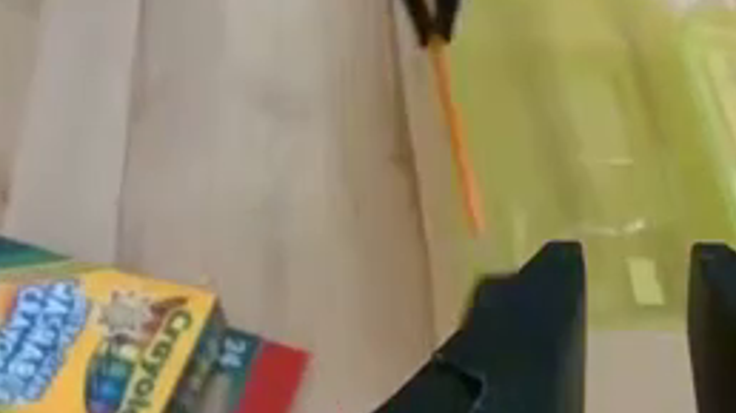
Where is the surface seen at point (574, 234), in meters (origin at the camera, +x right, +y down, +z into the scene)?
(0.106, 0.015, 0.464)

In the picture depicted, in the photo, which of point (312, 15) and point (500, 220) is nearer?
point (500, 220)

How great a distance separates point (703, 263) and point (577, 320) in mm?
20

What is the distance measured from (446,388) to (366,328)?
14.07 inches

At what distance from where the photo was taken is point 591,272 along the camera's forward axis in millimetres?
452

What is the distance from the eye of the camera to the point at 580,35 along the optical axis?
540mm

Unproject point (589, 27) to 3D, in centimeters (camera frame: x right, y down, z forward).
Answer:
(13.4, -10.8, 54.2)

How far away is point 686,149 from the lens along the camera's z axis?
1.626 feet

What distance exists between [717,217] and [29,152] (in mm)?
341

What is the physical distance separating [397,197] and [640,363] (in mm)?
219

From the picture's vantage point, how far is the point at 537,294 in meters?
0.089

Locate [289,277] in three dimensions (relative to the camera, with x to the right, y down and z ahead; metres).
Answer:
(-0.033, 0.032, 0.439)

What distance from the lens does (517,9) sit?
1.787 feet

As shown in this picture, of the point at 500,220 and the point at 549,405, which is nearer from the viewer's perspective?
the point at 549,405

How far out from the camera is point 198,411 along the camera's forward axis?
39.8 cm

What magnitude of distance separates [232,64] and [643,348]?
30.9cm

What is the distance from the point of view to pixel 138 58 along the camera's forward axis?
0.507 metres

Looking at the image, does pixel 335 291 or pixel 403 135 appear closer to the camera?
pixel 335 291

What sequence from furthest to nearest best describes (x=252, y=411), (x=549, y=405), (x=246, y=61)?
(x=246, y=61) > (x=252, y=411) > (x=549, y=405)

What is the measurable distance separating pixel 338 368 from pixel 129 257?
10.5 centimetres

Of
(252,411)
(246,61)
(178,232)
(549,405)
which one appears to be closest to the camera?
(549,405)

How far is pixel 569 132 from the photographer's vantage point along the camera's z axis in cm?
50.1

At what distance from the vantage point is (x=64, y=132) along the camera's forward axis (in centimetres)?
47.5
